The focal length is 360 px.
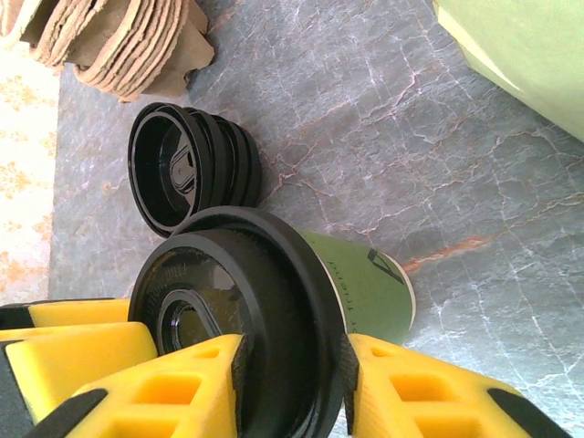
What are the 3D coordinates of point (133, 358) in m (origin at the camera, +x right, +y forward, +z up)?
(-0.052, 0.114, -0.046)

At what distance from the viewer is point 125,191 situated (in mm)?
389

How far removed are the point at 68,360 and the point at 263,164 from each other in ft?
0.616

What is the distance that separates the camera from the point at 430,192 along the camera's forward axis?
0.616ft

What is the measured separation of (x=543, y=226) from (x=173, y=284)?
0.156 m

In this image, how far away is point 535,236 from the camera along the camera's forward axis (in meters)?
0.158

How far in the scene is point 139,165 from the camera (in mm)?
260

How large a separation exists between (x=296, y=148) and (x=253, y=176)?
3.6 centimetres

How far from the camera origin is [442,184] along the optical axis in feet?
0.605

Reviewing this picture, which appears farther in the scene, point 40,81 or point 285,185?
point 40,81

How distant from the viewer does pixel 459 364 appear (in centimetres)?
17.3

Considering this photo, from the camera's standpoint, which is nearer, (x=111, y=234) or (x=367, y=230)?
(x=367, y=230)

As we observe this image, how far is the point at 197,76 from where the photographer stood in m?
0.323

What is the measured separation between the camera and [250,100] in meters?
0.278

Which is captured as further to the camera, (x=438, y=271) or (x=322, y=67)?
(x=322, y=67)

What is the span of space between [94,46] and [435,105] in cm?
23.0

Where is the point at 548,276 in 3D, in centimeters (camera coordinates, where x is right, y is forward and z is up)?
(11.0, 15.3, -2.6)

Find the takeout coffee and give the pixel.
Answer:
(365, 282)
